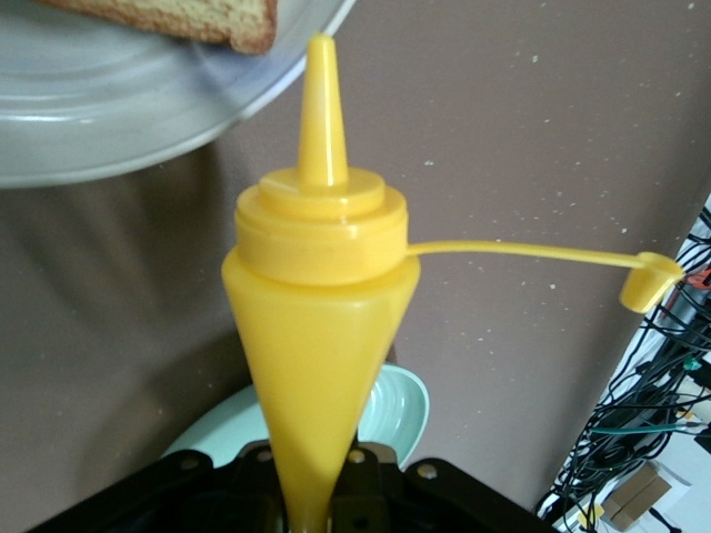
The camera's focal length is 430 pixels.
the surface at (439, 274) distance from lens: 27.4 centimetres.
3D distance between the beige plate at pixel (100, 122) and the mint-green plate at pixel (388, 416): 26.7 centimetres.
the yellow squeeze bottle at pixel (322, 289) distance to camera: 8.5 centimetres.
